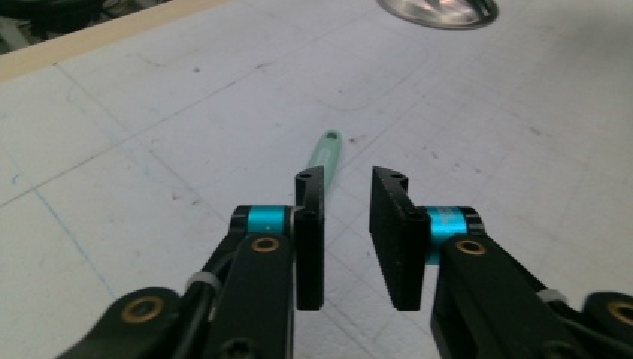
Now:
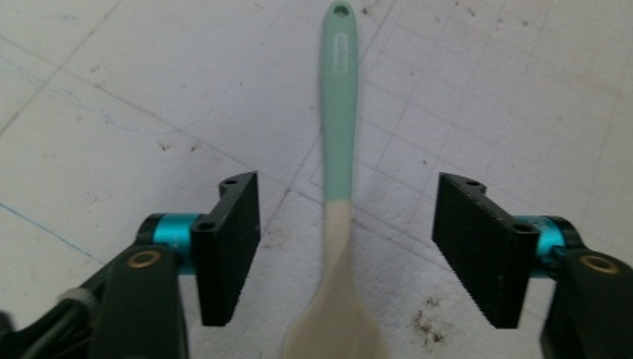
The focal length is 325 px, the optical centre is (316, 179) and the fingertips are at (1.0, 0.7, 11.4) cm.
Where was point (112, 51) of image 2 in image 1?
[170, 133]
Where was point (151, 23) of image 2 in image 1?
[203, 121]
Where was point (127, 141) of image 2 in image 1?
[152, 188]
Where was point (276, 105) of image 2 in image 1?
[265, 187]
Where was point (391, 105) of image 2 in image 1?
[353, 206]
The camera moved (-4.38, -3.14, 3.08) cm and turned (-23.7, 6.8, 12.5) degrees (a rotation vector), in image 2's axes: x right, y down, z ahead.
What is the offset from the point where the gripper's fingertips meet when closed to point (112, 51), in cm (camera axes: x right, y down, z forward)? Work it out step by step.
Match in image 1: (170, 133)
Lens distortion: small
With the camera's turn undone = (170, 133) rotated by (23.7, -6.8, -12.5) degrees = (70, 18)
Parallax in x = 70 - 112 = -42 px
Pixels from centre = 70 - 316 = -246 px
Depth = (focal length * move right - pixels from centre * move ahead) / parallax = (325 * (-4.38) - (-246) * 3.08) / (-42) = (-1423.5 - (-757.68)) / (-42) = -665.82 / (-42) = 15.9 cm
Right of the camera = (x - centre x) * depth / focal length = (112 - 316) * 15.9 / 325 = -10.0 cm
Down from the camera = (y - centre y) * depth / focal length = (51 - 179) * 15.9 / 325 = -6.3 cm
Offset = (right, down, depth) - fingertips = (-10.0, -6.3, 15.9) - (1.0, 0.7, 11.4) = (-11.0, -7.0, 4.5) cm
Is that point where the fingertips would close? no
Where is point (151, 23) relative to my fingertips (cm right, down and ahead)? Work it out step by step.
Match in image 1: (203, 121)
Lens distortion: small
With the camera's turn undone = (203, 121) rotated by (23.7, -6.8, -12.5) degrees = (104, -6)
Parallax in x = 104 - 151 = -47 px
Pixels from centre = 104 - 316 = -212 px
Depth = (focal length * move right - pixels from centre * move ahead) / parallax = (325 * (-4.38) - (-212) * 3.08) / (-47) = (-1423.5 - (-652.96)) / (-47) = -770.54 / (-47) = 16.4 cm
Right of the camera = (x - centre x) * depth / focal length = (151 - 316) * 16.4 / 325 = -8.3 cm
Down from the camera = (y - centre y) * depth / focal length = (23 - 179) * 16.4 / 325 = -7.9 cm
Offset = (right, down, depth) - fingertips = (-8.3, -7.9, 16.4) - (1.0, 0.7, 11.4) = (-9.3, -8.6, 5.0) cm
Is that point where the fingertips would close? no
